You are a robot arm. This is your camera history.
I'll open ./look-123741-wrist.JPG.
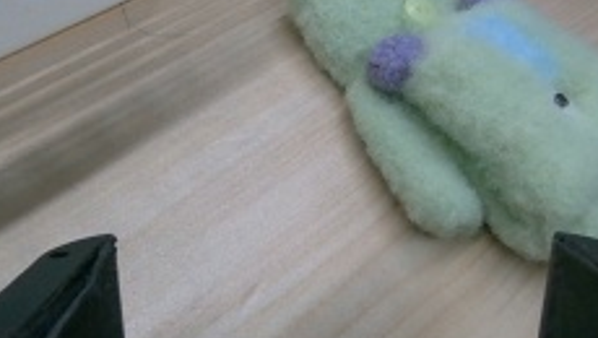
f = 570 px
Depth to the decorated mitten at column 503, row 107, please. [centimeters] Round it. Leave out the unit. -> 14
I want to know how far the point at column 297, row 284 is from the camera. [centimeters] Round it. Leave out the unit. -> 13
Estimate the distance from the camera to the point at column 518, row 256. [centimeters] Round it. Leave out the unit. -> 15
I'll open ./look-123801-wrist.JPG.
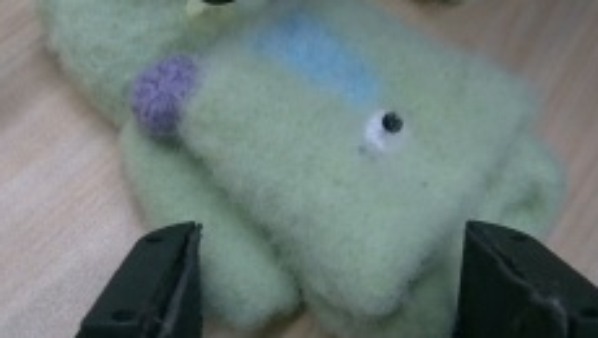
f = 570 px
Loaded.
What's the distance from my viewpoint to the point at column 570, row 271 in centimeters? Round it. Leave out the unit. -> 8
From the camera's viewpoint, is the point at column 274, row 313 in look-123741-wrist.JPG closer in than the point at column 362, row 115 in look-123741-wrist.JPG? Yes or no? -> yes
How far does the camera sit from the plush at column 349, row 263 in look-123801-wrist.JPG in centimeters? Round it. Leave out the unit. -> 9
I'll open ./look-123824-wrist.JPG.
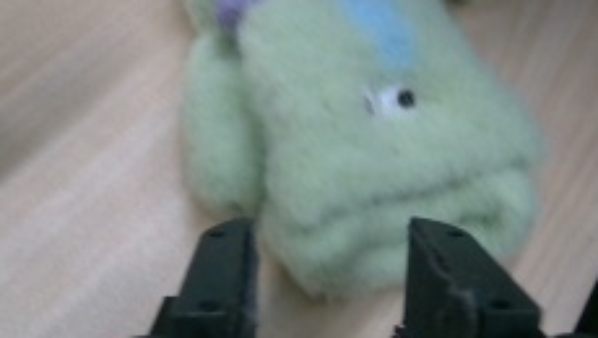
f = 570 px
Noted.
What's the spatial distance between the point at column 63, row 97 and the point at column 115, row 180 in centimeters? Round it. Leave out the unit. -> 3
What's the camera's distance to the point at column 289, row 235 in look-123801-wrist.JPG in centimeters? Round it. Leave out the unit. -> 10
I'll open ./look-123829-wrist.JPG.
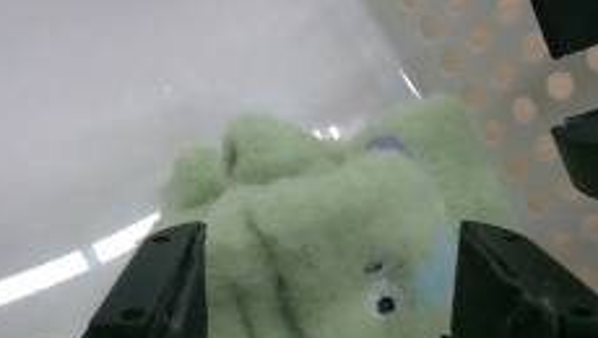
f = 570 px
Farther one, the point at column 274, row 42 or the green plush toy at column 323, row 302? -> point at column 274, row 42
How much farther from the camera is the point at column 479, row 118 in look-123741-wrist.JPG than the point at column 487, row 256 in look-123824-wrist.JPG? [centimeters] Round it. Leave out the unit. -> 5
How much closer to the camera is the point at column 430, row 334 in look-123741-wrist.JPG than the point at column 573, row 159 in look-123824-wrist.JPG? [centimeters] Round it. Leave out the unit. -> 3
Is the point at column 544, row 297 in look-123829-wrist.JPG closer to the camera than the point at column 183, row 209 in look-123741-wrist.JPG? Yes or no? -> yes
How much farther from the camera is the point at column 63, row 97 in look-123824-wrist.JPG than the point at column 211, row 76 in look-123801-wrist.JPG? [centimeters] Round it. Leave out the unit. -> 3
